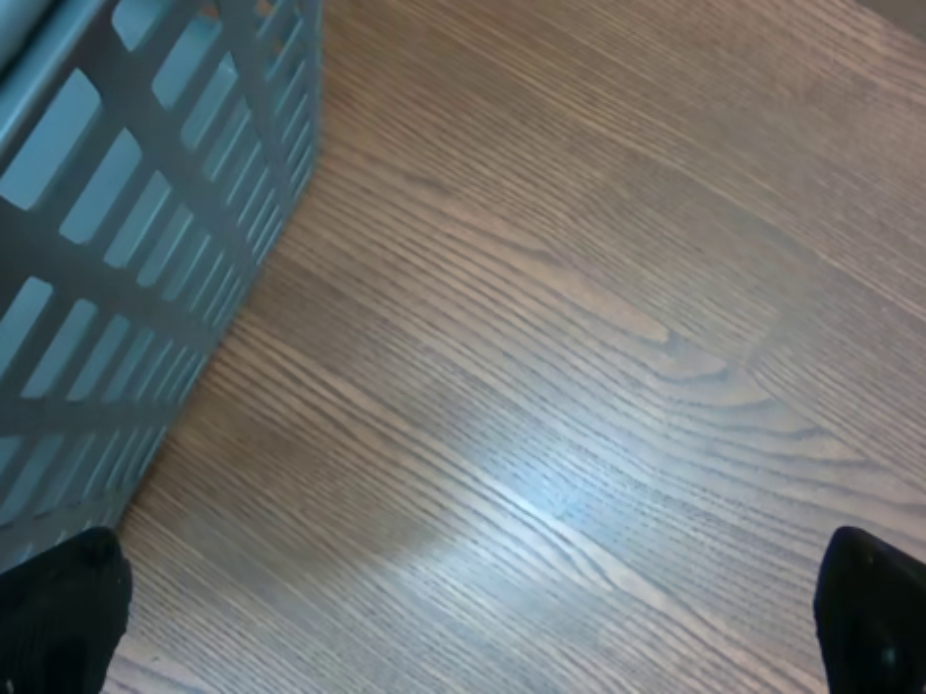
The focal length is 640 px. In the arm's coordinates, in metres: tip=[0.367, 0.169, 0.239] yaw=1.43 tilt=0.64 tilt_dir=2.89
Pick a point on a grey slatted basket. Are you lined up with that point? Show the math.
Grey slatted basket: pixel (48, 223)
Spot straight below the gripper: (399, 488)
Error right in the image: about -0.070 m
Error up in the image: about 0.057 m
Image right, in the arm's axes = (cos(yaw), sin(yaw)) = (cos(1.43), sin(1.43)) = (0.140, 0.990)
Image up, in the arm's axes = (-sin(yaw), cos(yaw)) = (-0.990, 0.140)
Move = error right * image right + error up * image up = -0.070 * (0.140, 0.990) + 0.057 * (-0.990, 0.140) = (-0.066, -0.061) m
New position = tip + move = (0.367, 0.169) + (-0.066, -0.061) = (0.301, 0.108) m
Length of the move = sqrt((-0.066)^2 + (-0.061)^2) = 0.090 m
Lined up (within 0.02 m)? 0.090 >= 0.02, so no
